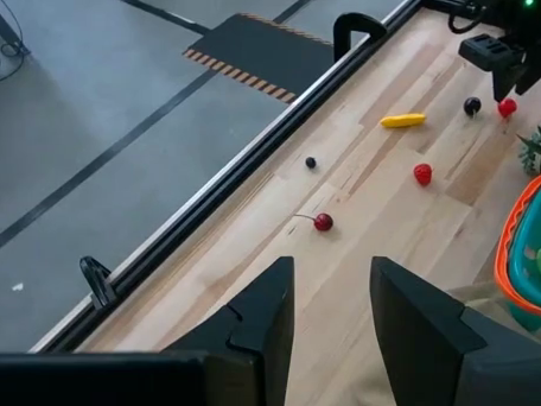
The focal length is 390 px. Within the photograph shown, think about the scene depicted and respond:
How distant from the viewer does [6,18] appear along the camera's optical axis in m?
2.925

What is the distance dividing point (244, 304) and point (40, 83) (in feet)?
9.134

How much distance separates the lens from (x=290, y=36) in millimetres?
2228

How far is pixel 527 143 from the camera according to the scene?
1.376 ft

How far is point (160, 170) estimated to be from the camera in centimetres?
180.0

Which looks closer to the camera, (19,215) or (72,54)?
(19,215)

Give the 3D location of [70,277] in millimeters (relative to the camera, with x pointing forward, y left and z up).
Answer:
(1562, 777, -291)

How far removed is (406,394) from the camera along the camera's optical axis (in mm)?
78

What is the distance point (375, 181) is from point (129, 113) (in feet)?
6.099

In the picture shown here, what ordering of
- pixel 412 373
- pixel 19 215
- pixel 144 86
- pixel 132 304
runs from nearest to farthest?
pixel 412 373
pixel 132 304
pixel 19 215
pixel 144 86

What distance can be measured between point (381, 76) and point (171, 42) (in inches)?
82.93

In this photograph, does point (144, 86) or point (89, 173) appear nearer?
point (89, 173)

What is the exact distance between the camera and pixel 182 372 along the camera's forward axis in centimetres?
3.5

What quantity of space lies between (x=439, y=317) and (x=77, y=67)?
2.784 m

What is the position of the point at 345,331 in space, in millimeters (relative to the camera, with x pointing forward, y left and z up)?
(402, -81, -137)

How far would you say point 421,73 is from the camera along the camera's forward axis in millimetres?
613

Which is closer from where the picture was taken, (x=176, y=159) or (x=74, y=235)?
(x=74, y=235)

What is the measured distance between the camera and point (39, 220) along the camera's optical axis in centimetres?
177.2

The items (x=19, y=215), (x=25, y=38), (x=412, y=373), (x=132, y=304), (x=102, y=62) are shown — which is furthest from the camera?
(x=25, y=38)

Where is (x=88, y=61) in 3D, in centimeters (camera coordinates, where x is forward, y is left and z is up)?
(245.2, 110.6, 86.6)

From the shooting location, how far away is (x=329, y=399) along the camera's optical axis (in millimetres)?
368

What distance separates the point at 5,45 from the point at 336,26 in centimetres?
279.0

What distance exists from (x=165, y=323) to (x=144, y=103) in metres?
1.875
